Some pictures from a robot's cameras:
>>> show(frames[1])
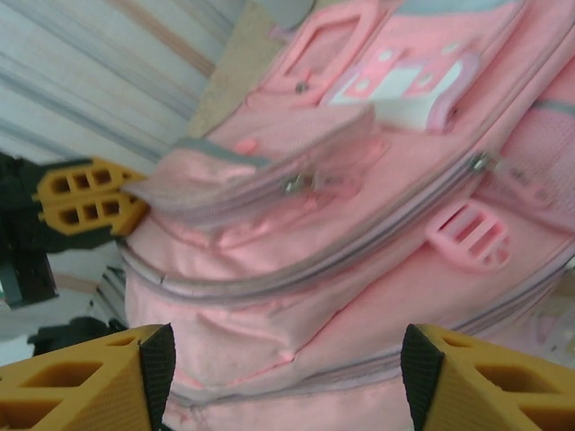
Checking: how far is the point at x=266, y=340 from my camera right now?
It's 17.2 cm away.
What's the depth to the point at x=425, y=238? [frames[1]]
Approximately 18.0 cm.
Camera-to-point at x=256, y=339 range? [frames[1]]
Looks like 17.3 cm.
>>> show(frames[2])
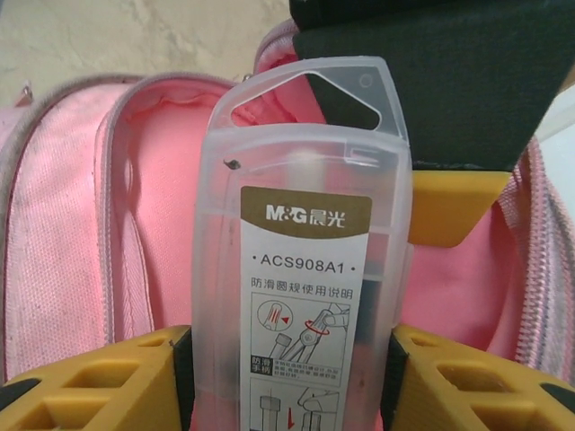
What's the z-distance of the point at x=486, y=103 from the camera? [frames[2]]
7.0 cm or so.
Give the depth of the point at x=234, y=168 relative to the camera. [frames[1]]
It's roughly 19.1 cm from the lens.
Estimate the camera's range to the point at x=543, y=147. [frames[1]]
Somewhere near 19.3 cm.
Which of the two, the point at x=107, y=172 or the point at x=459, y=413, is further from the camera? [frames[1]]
The point at x=107, y=172 is more distant.
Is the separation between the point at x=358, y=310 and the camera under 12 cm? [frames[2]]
yes
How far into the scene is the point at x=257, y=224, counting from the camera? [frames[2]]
Looks like 7.4 cm.
